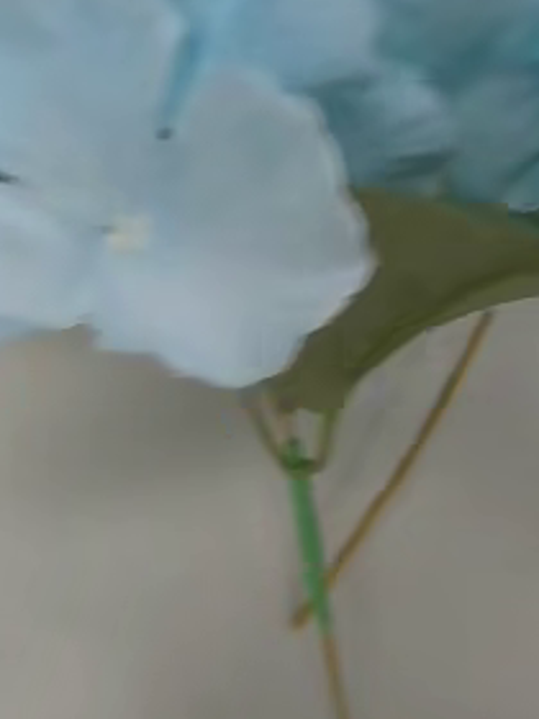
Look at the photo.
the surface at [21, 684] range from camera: 231mm
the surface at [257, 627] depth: 244mm
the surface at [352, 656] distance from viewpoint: 252mm
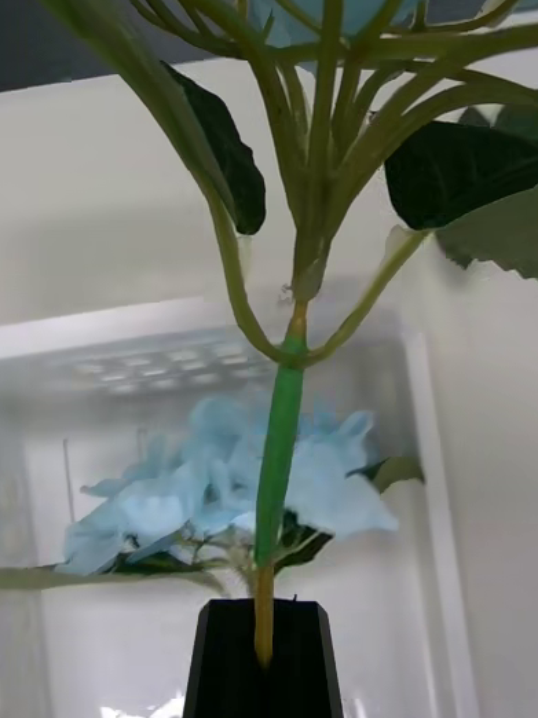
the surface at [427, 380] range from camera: 318mm
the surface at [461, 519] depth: 351mm
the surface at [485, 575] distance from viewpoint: 349mm
